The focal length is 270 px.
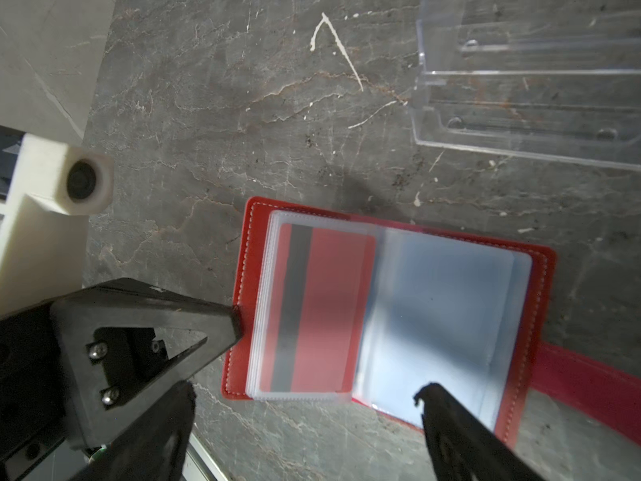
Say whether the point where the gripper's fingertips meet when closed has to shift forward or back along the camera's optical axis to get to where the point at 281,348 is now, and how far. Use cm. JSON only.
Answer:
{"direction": "forward", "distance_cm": 4.4}

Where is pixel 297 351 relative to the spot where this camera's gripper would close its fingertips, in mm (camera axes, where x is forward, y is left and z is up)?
(47, 8, -4)

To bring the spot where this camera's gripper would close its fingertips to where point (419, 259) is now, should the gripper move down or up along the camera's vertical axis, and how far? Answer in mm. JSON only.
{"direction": "up", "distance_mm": 41}

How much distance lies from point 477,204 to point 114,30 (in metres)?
0.47

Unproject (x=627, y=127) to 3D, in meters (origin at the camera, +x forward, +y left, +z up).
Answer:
(0.123, -0.133, 0.046)

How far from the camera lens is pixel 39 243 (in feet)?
0.38

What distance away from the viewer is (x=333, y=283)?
142 mm

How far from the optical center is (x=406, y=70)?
0.550 ft

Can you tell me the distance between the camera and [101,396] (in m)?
0.12

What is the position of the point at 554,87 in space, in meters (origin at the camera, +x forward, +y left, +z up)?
(0.135, -0.112, 0.069)

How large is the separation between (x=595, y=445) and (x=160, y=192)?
0.35m

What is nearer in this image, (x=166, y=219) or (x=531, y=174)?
(x=531, y=174)

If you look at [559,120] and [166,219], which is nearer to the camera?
[559,120]

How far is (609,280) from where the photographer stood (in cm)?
12.3

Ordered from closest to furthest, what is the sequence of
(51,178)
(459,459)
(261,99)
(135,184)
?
1. (459,459)
2. (51,178)
3. (261,99)
4. (135,184)

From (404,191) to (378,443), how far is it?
5.63 inches

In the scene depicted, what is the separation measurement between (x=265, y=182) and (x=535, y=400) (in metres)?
0.20

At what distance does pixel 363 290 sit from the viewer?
15.1cm

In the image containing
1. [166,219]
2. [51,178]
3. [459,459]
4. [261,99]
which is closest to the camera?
[459,459]

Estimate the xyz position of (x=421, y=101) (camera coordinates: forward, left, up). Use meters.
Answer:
(0.163, -0.059, 0.077)

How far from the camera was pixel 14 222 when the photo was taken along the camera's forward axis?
4.22 inches

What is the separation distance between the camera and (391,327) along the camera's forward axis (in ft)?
0.49

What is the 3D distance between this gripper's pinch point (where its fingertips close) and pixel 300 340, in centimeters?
4.7

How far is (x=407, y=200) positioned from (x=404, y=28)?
0.10 m

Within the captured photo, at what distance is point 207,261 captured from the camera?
0.24 metres

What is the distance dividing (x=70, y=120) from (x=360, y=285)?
0.54 meters
